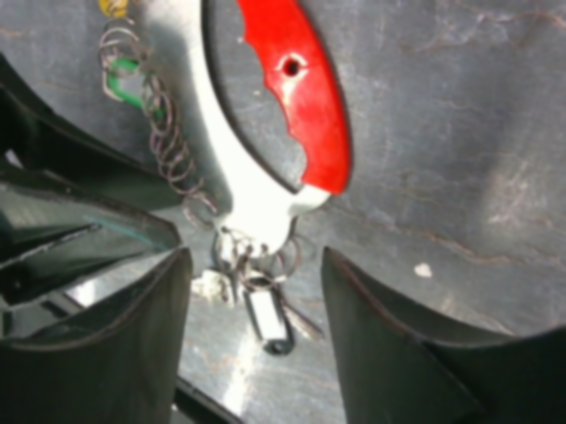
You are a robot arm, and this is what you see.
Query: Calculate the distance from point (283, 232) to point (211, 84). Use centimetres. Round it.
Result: ~8 centimetres
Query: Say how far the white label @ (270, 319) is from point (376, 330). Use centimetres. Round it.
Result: ~14 centimetres
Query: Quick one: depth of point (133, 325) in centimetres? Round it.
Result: ~8 centimetres
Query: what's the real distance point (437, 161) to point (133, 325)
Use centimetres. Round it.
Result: ~13 centimetres
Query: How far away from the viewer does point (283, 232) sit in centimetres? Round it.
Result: ~20 centimetres
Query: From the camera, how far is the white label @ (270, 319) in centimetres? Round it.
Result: ~21 centimetres
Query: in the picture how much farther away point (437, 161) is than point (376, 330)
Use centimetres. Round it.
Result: ~8 centimetres
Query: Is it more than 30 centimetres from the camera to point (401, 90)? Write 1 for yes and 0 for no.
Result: 0
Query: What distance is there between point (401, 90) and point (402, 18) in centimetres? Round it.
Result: ~3 centimetres
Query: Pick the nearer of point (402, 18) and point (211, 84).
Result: point (402, 18)
